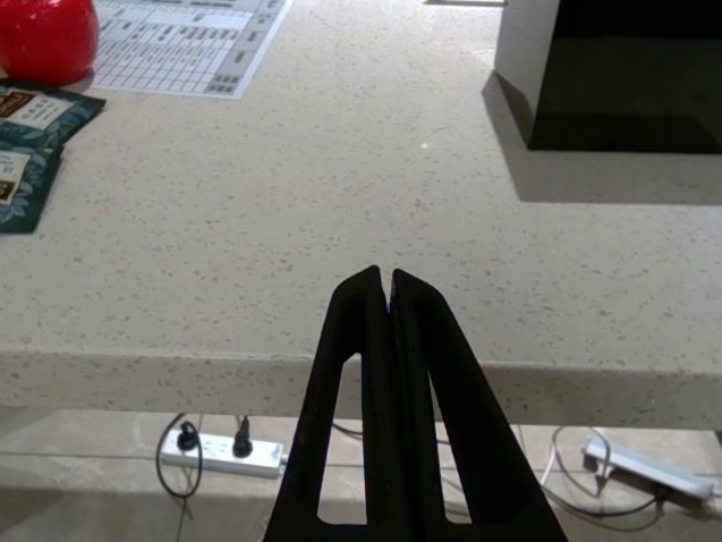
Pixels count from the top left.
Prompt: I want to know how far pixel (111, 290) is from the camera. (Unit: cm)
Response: It's roughly 36.3 centimeters from the lens.

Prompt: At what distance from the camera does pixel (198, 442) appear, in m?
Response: Close to 1.325 meters.

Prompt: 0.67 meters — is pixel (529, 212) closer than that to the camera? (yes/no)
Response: yes

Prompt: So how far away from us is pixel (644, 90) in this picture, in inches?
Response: About 18.6 inches from the camera.

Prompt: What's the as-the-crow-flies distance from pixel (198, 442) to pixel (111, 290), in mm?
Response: I'd say 1025 millimeters.

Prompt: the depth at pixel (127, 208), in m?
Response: Around 0.423 meters.

